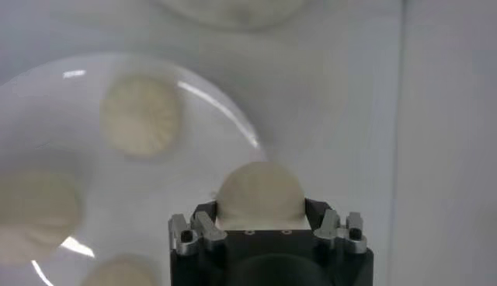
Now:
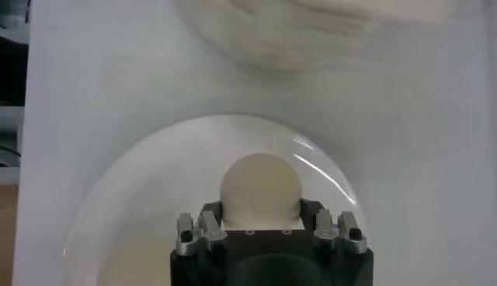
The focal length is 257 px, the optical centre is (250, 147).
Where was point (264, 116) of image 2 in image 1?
[186, 66]
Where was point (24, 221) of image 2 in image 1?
out of view
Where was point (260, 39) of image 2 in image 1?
out of view
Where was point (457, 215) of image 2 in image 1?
[356, 184]
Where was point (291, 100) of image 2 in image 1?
[216, 56]
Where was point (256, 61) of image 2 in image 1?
[184, 11]
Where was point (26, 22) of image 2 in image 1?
out of view
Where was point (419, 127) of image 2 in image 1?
[334, 101]
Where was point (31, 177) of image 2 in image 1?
out of view
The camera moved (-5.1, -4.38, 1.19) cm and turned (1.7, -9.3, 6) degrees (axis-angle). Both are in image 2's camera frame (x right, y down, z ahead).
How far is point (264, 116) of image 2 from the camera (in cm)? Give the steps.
Match in image 1: (186, 66)
Lens distortion: small
Without the rotation = (186, 66) rotated by (-1.7, 9.3, -6) degrees = (222, 81)
Shift in x = 222 - 264 = -42 px
Pixels from centre = 222 - 250 = -28 px
Depth = (focal length * move right - pixels from centre * move ahead) / shift = (257 * (-5.1) - (-28) * 1.19) / (-42) = (-1310.7 - (-33.32)) / (-42) = -1277.38 / (-42) = 30.4 cm
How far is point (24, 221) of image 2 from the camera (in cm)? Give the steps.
Match in image 1: out of view, so can't triangulate
Depth ≈ 24.9 cm
